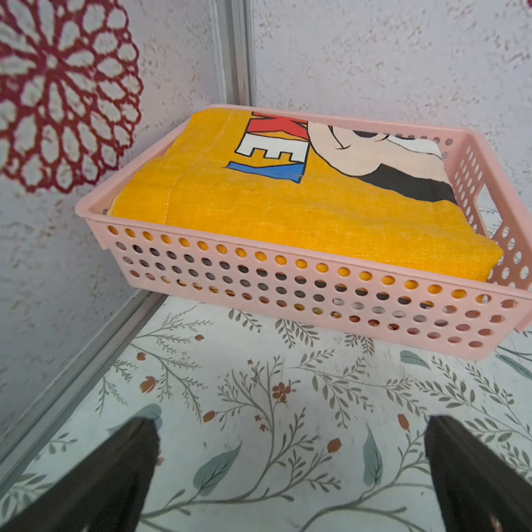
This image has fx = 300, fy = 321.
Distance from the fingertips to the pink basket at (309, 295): 12 cm.
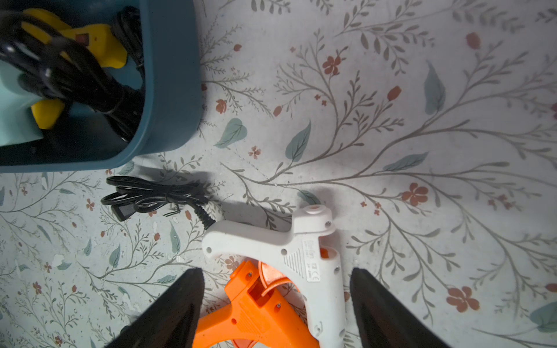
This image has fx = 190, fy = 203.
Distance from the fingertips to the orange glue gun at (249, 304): 9 cm.
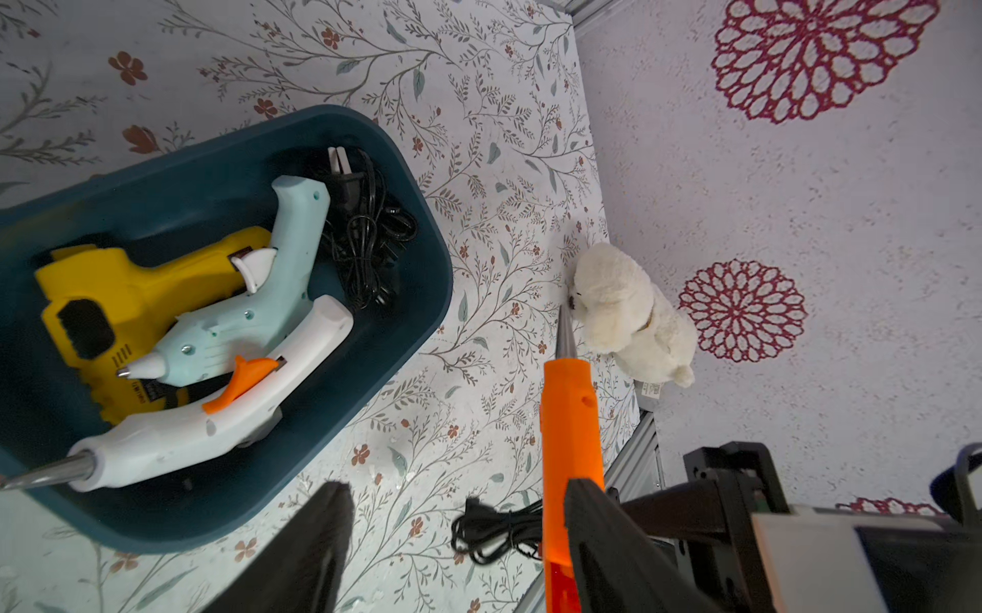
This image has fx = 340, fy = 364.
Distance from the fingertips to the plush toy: 42 cm.
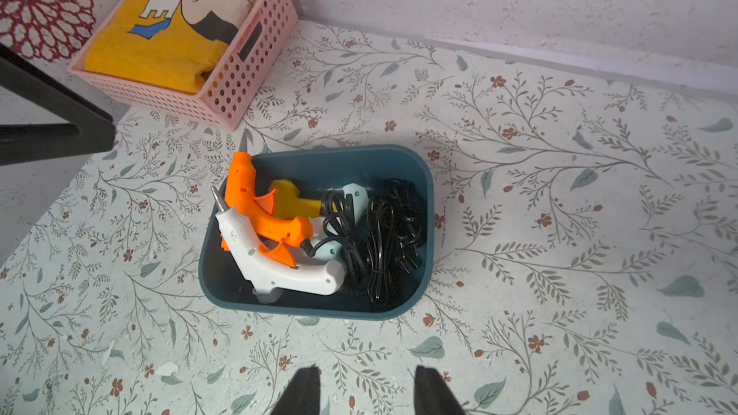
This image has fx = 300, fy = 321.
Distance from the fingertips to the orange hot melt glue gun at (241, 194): 26 cm.
